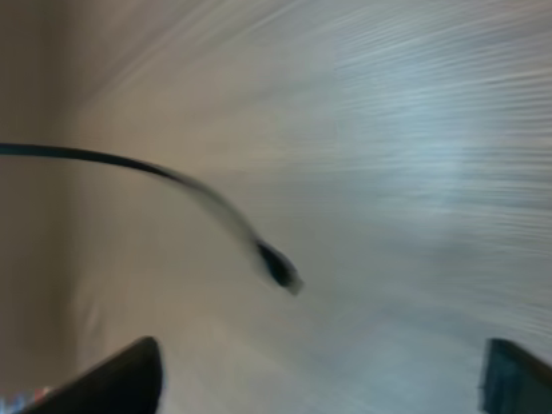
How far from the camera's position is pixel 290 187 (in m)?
0.292

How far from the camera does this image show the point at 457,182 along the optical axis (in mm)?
188

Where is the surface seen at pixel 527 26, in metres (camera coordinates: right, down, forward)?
(0.099, -0.072, 0.158)

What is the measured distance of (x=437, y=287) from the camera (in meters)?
0.201

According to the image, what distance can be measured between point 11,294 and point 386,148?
783 millimetres

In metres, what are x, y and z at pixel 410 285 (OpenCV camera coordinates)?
(0.069, 0.040, 0.214)

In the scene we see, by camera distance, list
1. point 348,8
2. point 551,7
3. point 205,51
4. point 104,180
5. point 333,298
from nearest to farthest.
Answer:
point 551,7
point 348,8
point 333,298
point 205,51
point 104,180

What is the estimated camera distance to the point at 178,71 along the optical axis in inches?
16.70

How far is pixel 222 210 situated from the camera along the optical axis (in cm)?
37.1

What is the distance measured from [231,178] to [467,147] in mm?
209

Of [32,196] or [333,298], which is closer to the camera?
[333,298]

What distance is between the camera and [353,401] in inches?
9.99

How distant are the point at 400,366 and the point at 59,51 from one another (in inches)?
31.87

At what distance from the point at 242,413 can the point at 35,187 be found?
2.020 ft

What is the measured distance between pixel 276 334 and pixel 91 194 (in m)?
0.502

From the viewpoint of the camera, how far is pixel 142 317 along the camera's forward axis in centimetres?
55.2

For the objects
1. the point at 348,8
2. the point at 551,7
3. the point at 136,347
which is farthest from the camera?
the point at 348,8

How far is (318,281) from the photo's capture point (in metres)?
0.274

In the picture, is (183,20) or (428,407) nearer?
(428,407)

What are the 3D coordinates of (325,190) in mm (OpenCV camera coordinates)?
(31, -10, 262)

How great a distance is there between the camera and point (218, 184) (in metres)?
0.373

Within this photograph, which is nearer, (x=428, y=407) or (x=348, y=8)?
(x=428, y=407)

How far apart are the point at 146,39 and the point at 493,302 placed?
0.450 m
